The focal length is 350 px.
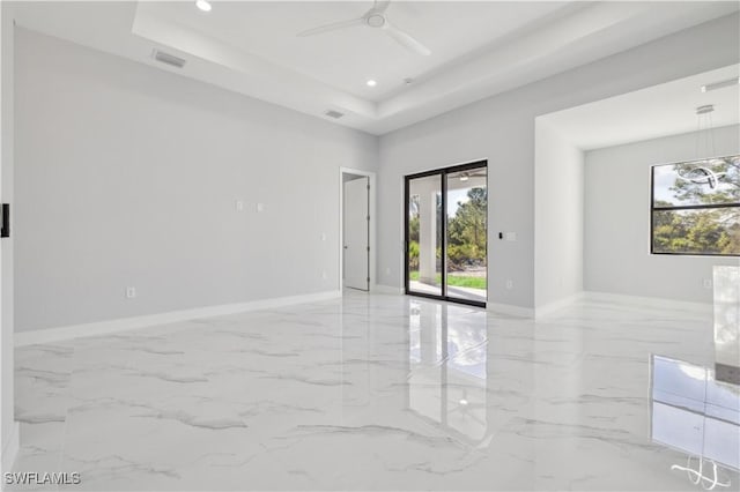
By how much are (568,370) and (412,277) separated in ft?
12.6

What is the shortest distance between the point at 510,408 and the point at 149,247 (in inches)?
165

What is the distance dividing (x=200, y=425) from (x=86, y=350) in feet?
7.09

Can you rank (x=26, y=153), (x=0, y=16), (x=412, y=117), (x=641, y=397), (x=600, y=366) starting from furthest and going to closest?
(x=412, y=117), (x=26, y=153), (x=600, y=366), (x=641, y=397), (x=0, y=16)

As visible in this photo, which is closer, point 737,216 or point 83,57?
point 83,57

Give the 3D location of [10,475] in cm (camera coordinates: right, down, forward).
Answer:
(-161, 103, 155)

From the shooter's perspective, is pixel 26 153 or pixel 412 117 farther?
pixel 412 117

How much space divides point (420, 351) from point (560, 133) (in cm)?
412

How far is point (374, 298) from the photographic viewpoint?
6.22 meters

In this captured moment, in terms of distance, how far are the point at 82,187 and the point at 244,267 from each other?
2049mm

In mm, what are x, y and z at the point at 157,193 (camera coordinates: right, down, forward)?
(-2599, -644, 4238)

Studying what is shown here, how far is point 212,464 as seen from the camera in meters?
1.62

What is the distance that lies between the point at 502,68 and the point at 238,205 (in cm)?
390

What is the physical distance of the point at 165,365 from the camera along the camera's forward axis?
2.89 meters

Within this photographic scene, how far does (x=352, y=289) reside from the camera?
7363 mm

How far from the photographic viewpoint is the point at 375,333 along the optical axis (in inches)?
154

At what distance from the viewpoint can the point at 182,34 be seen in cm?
379

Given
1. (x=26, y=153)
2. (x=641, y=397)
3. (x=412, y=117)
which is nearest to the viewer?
(x=641, y=397)

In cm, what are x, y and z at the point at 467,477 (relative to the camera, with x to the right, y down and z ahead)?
(43, 103, 153)

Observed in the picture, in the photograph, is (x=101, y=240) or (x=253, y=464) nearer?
(x=253, y=464)

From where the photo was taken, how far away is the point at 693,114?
447cm

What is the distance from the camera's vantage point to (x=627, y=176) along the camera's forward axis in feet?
19.2

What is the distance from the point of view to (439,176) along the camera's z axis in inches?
238
